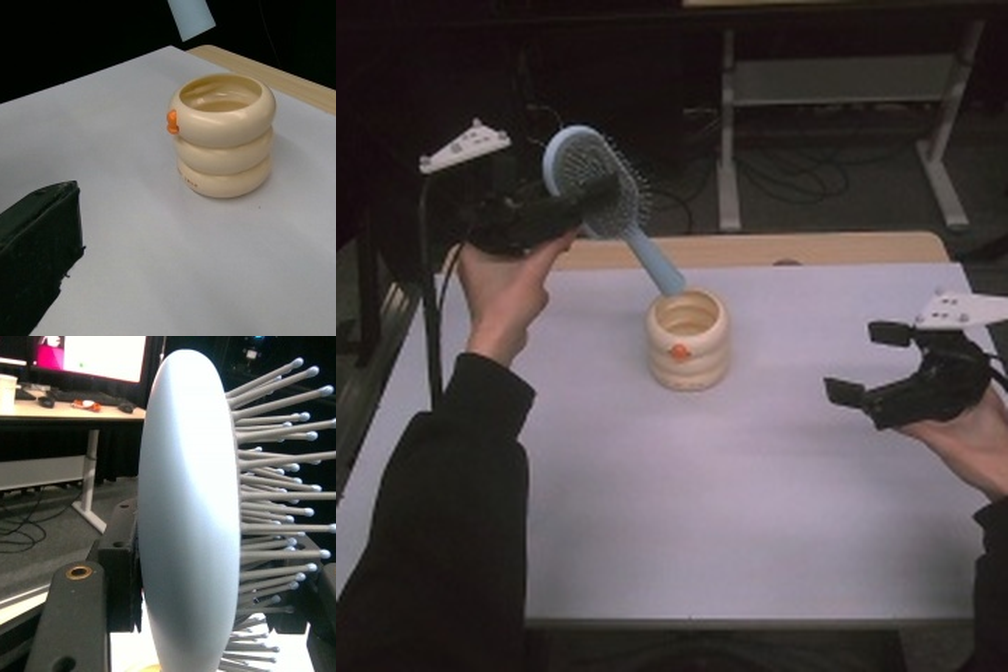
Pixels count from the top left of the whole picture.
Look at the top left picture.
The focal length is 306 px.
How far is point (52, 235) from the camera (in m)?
0.073
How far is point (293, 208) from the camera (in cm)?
30.1
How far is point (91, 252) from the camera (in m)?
0.283
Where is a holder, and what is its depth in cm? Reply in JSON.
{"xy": [225, 136], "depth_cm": 26.0}
